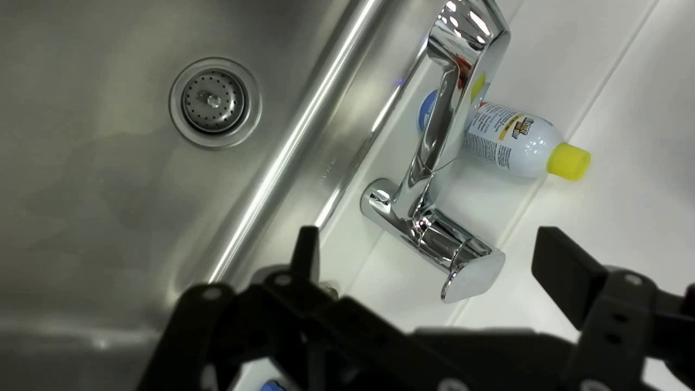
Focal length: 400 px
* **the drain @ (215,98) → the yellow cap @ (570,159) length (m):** 0.425
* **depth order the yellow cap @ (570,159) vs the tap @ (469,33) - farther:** yellow cap
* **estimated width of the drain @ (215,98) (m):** 0.112
